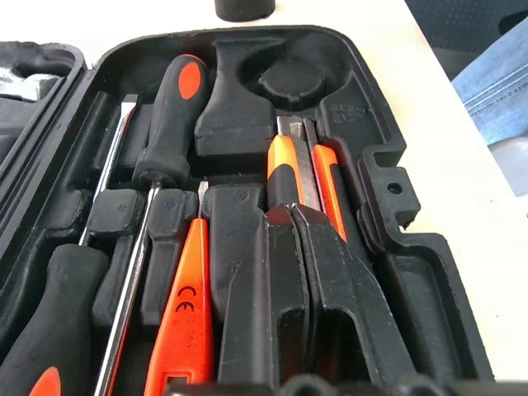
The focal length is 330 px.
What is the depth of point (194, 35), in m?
0.187
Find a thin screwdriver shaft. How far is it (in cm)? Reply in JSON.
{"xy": [116, 340], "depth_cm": 9.7}
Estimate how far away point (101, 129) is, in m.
0.157
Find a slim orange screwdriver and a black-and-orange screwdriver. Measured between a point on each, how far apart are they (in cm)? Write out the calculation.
Slim orange screwdriver: pixel (182, 358), depth ≈ 8.5 cm
Black-and-orange screwdriver: pixel (303, 168), depth ≈ 12.9 cm
Difference across the image ≈ 6.5 cm
Depth difference = 12.9 - 8.5 = 4.4 cm
Distance = sqrt(difference across the image^2 + depth difference^2) = sqrt(6.5^2 + 4.4^2) = 7.8 cm
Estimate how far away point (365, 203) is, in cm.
11.4
